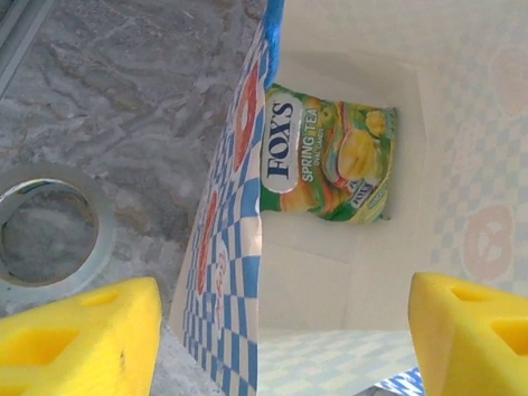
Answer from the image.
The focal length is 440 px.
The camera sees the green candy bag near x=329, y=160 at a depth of 41.6 cm.
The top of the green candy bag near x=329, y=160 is 4.0 cm above the floor.
